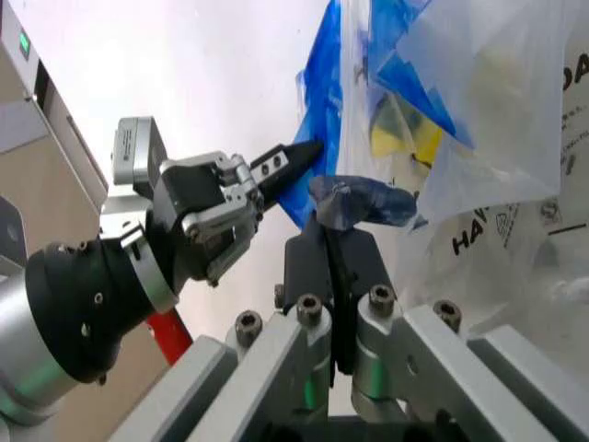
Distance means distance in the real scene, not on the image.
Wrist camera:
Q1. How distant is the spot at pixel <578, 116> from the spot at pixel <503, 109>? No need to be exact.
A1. roughly 6 cm

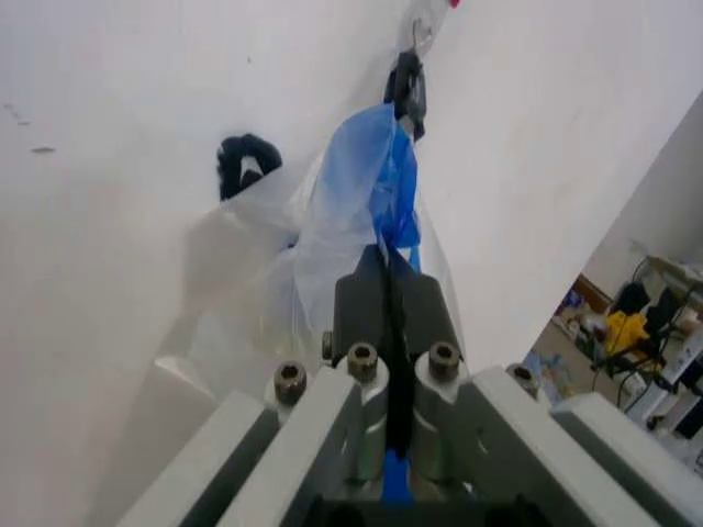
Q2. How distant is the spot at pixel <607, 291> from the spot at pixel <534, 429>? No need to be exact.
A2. roughly 401 cm

